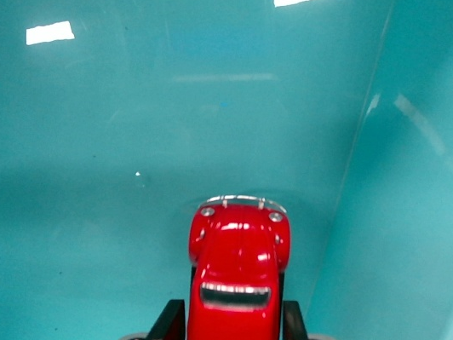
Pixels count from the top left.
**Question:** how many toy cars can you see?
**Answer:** just one

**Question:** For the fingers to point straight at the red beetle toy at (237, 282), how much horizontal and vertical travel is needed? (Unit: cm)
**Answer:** right: 0.3cm, up: 3.1cm

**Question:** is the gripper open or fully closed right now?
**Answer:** partly open, fingers apart

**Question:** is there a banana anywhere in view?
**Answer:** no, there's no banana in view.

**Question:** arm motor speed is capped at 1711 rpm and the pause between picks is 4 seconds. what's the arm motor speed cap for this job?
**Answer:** the arm motor speed is capped at 1711 rpm.

